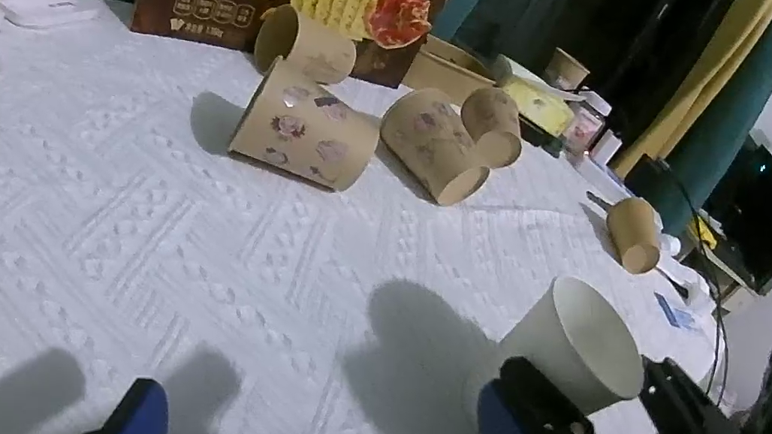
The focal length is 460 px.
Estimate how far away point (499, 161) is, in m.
0.49
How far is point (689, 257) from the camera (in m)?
1.06
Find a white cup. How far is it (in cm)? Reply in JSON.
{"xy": [570, 336], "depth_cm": 19.6}
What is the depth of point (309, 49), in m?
0.40
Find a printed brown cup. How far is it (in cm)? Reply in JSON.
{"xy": [298, 128], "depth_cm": 27.7}
